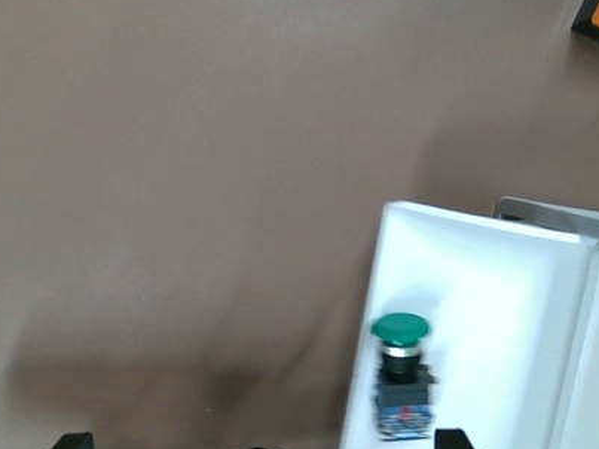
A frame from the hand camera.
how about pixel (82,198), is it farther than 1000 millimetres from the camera no
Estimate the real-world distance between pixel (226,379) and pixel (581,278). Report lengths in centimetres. 29 centimetres
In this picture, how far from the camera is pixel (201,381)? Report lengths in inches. 19 inches
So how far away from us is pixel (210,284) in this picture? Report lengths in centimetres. 47 centimetres
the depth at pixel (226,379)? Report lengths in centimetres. 48 centimetres
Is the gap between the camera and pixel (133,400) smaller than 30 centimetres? no
